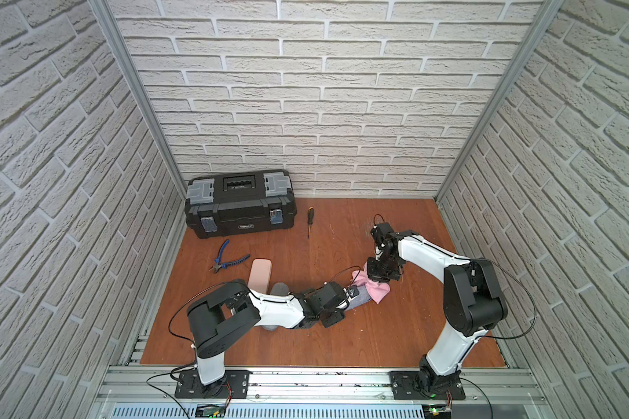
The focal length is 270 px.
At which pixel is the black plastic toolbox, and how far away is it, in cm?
(262, 201), 97.1 cm
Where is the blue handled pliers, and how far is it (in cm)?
(218, 265), 98.3 cm
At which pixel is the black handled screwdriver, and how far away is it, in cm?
(310, 211), 114.9 cm
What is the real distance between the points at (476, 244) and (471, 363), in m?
0.43
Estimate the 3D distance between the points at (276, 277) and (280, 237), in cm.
17.9
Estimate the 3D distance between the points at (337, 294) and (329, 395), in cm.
31.1
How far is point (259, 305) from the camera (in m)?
0.52
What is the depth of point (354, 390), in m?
0.75
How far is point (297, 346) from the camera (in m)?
0.83
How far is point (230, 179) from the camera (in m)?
1.04
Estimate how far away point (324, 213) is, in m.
1.17
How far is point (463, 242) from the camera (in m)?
1.09
